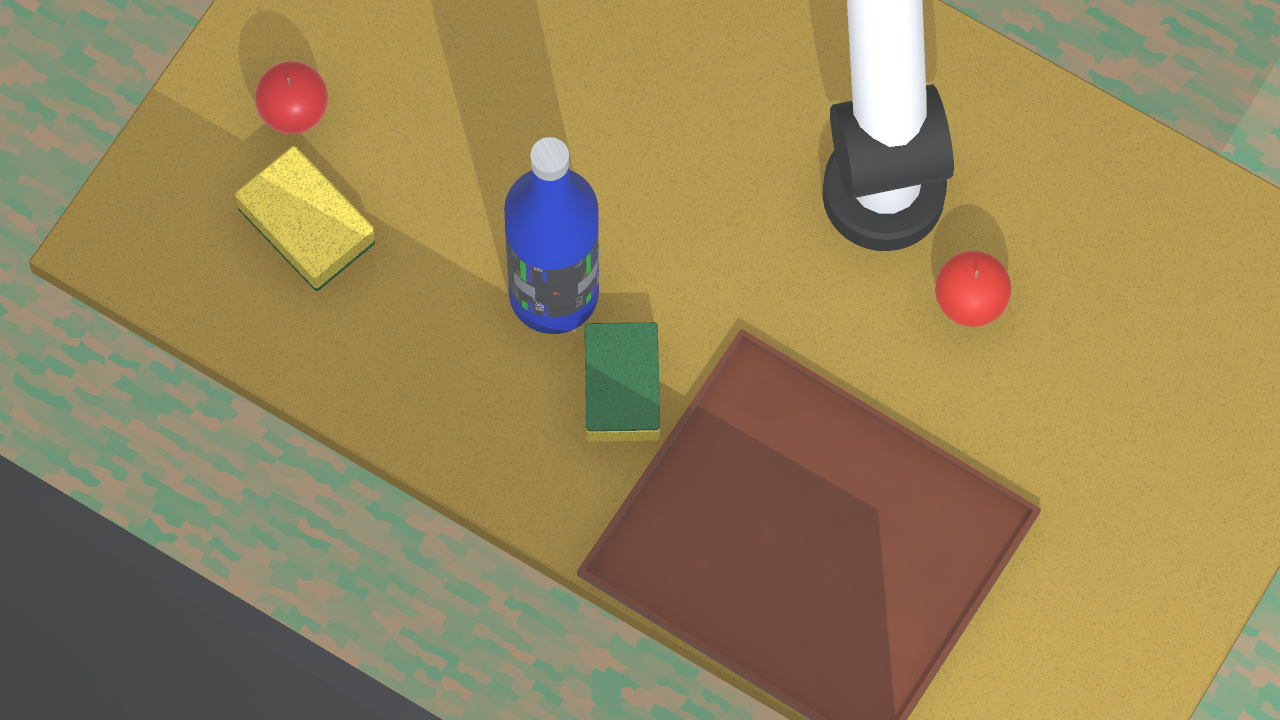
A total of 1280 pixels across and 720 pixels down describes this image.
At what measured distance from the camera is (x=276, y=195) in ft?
12.612

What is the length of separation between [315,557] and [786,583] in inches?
41.51

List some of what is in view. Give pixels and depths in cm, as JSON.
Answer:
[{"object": "sponge", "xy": [305, 218], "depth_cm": 383.7}, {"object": "bottle", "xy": [552, 243], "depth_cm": 365.7}]

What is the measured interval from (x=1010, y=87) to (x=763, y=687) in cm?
57.9

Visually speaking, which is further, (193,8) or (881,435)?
(193,8)

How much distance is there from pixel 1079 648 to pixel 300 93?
801mm

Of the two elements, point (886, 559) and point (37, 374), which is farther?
point (37, 374)

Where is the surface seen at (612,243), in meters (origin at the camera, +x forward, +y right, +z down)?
(3.869, -0.023, -0.099)

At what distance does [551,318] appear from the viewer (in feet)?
12.484

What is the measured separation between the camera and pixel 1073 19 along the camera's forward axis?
16.170 feet

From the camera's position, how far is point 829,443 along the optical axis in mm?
3806

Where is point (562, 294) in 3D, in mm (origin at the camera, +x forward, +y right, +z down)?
(3755, -64, -54)

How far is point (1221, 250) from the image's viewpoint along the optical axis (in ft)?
12.699

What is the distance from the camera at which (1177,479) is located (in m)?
3.801

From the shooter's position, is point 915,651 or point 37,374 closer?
point 915,651

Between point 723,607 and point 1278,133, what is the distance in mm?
1359

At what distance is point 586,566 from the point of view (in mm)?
3758

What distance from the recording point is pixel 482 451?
3.804m
